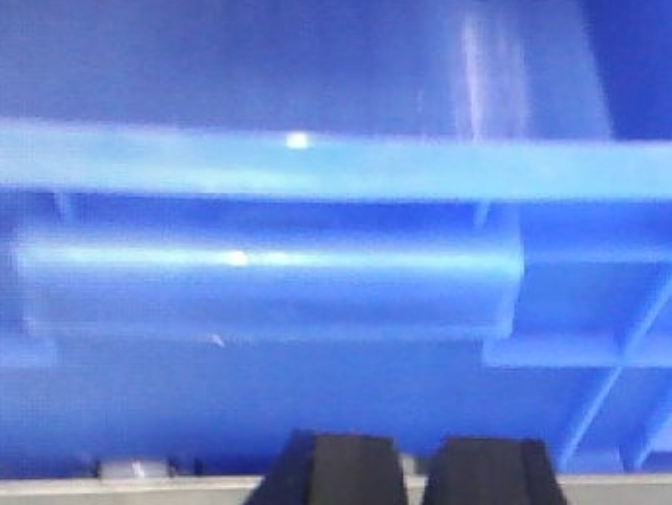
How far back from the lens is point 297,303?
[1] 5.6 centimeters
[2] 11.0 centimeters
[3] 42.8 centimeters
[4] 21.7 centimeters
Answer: 4
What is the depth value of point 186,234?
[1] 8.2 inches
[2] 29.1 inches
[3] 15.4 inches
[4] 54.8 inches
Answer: 1
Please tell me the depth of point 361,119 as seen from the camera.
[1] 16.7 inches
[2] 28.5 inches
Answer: 1
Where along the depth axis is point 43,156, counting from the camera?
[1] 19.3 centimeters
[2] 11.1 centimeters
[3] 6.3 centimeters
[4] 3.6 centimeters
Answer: 1
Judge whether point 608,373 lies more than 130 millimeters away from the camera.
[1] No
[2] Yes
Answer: 2
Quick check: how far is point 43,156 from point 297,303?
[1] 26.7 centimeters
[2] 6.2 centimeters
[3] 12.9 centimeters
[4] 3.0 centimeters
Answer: 2
